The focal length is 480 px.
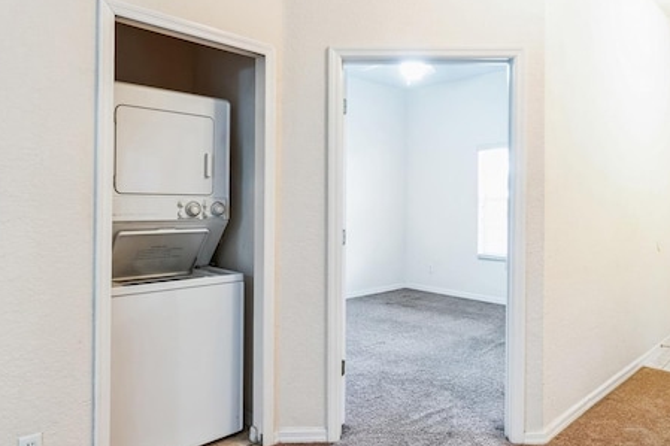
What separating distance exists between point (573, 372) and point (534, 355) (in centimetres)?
51

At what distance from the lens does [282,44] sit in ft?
8.21

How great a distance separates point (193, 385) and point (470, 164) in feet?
16.2

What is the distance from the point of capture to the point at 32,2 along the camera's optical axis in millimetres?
1773

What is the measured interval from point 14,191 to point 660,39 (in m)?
4.84

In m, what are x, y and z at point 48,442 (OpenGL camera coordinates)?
(-1.07, -0.82, -1.89)

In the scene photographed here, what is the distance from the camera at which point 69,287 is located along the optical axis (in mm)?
1913

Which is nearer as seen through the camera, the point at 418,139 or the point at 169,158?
the point at 169,158

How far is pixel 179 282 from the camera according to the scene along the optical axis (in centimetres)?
241

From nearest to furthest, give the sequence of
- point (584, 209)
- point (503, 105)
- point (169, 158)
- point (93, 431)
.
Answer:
point (93, 431)
point (169, 158)
point (584, 209)
point (503, 105)

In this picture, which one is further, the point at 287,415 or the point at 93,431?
the point at 287,415

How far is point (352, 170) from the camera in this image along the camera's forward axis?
21.1ft

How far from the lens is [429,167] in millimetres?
6879

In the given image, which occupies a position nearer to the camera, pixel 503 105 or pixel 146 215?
pixel 146 215

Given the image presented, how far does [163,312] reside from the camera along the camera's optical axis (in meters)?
2.35

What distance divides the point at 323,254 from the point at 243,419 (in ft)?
3.39

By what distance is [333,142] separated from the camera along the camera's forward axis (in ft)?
8.24

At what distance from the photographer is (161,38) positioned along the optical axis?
2995 mm

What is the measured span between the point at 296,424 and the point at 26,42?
2.11 m

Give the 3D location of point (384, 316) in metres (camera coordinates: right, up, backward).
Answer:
(0.55, -1.04, -5.41)

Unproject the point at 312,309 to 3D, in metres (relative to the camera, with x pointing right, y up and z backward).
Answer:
(-0.11, -0.45, -2.56)

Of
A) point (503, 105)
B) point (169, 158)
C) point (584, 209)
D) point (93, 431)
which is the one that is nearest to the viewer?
point (93, 431)

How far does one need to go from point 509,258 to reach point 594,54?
1.54m
